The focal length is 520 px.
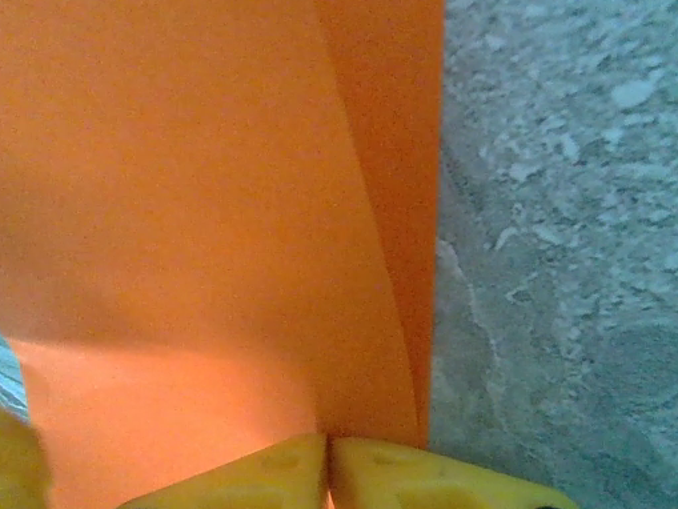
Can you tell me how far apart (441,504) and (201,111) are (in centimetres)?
6.4

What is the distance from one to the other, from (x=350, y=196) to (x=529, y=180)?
0.022 meters

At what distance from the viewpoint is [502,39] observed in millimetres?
57

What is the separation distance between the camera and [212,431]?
101 millimetres

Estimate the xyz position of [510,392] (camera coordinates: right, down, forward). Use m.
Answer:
(0.024, 0.019, 0.072)

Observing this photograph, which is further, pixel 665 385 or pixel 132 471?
pixel 132 471

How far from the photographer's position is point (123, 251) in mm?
92

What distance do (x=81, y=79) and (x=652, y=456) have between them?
98mm

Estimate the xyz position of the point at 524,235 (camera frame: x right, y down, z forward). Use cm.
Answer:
(2.3, -0.2, 6.4)

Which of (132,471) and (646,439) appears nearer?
(646,439)

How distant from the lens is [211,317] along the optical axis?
8.9 cm

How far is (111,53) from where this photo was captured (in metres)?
0.076

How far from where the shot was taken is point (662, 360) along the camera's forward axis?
0.062 m

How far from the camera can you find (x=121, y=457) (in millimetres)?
118

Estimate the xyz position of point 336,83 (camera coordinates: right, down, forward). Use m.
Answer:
(0.000, -0.021, 0.064)

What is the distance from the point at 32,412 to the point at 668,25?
0.148 m

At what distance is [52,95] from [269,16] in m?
0.043

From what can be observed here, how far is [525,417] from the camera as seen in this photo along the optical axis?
7.3cm

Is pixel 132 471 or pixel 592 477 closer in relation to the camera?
pixel 592 477

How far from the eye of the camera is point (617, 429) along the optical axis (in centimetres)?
6.7

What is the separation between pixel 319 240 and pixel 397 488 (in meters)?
0.035
